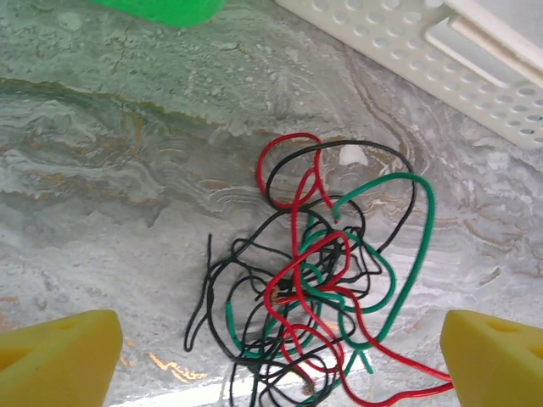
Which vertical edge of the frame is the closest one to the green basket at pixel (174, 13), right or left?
Left

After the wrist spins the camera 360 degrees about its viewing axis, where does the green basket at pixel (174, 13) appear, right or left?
Left

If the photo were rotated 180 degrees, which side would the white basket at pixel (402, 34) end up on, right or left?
Left

